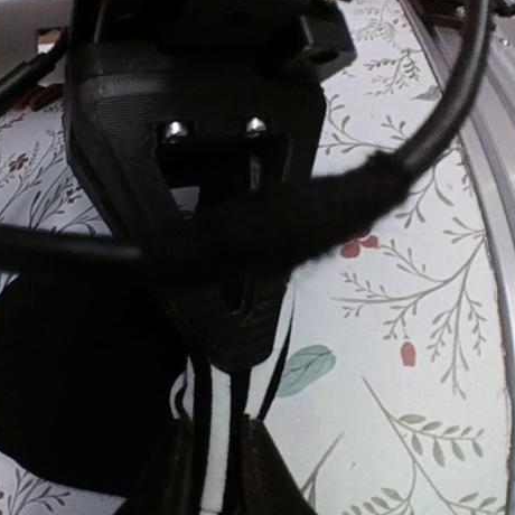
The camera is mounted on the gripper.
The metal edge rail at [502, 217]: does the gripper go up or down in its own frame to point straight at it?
Up

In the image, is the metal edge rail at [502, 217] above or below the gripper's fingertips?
Above

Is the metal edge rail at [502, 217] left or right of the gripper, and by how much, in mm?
Right by 122 millimeters

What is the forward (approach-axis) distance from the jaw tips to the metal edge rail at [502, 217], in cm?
6 centimeters

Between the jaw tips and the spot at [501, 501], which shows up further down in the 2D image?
The spot at [501, 501]

